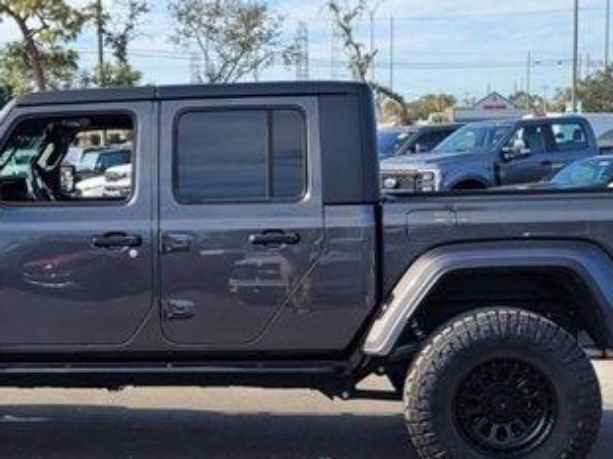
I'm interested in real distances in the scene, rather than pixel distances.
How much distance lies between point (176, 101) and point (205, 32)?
42.8 meters

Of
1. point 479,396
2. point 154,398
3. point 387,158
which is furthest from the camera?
point 387,158

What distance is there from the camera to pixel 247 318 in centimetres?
531

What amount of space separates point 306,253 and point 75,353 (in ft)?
4.14

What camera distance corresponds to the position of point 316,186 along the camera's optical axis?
5374 mm

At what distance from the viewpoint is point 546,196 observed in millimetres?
5460

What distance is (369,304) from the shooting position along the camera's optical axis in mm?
5323

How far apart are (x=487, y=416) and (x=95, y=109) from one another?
2.46 metres

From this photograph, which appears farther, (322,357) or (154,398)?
(154,398)

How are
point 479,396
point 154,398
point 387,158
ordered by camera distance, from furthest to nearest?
point 387,158
point 154,398
point 479,396

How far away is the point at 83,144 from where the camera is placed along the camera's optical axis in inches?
246

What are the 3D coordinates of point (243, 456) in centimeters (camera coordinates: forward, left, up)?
(595, 34, -125)

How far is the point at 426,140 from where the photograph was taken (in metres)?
24.7

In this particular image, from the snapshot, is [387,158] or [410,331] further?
[387,158]

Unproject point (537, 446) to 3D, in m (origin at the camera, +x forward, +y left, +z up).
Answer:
(5.21, -1.08, -1.02)

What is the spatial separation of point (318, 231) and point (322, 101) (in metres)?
0.67

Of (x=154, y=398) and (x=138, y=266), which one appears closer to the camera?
(x=138, y=266)

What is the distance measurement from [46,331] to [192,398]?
2211 millimetres

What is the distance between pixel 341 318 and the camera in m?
5.33

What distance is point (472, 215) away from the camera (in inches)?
209

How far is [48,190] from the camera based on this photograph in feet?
19.5

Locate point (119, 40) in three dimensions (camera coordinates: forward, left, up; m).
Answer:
(46.97, 8.02, 8.08)

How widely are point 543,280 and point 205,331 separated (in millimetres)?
1705
